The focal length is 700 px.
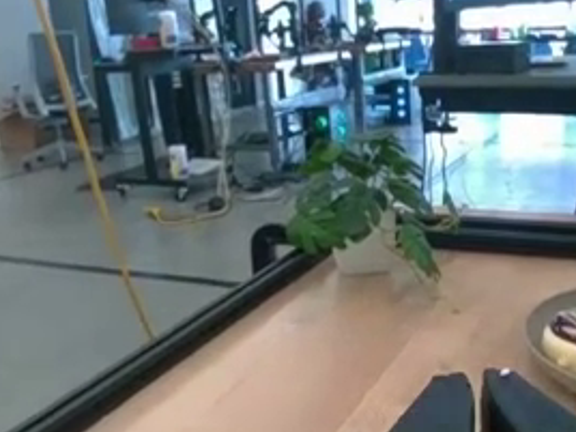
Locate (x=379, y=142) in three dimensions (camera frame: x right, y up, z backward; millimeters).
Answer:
(95, 73, -704)

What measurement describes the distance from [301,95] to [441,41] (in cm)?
272.3

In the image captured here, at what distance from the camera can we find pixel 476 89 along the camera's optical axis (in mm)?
1143

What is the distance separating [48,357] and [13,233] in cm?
158.5

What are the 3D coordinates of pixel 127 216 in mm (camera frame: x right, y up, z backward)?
(-811, -8, -3832)

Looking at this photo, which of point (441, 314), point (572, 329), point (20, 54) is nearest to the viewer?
point (572, 329)

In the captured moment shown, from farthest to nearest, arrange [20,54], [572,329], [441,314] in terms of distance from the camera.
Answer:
[20,54] → [441,314] → [572,329]

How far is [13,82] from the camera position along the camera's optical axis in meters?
5.434

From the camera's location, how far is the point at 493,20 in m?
1.244

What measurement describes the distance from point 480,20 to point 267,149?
284.6cm

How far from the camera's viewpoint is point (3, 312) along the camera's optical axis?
105.92 inches

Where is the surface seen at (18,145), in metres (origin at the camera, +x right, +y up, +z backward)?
(-1.864, 0.488, -5.333)

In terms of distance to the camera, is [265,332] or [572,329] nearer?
[572,329]

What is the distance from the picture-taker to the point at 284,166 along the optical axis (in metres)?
3.954

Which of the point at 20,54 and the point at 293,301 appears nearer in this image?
the point at 293,301

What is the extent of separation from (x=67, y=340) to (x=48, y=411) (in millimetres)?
2022

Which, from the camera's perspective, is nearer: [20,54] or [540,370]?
[540,370]

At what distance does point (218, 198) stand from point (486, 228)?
311.4 cm

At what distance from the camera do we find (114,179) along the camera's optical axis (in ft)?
14.040

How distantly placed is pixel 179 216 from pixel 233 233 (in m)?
0.475

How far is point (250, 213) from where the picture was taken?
369.2cm

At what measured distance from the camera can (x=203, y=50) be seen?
3866 mm

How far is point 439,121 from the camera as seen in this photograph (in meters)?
1.264
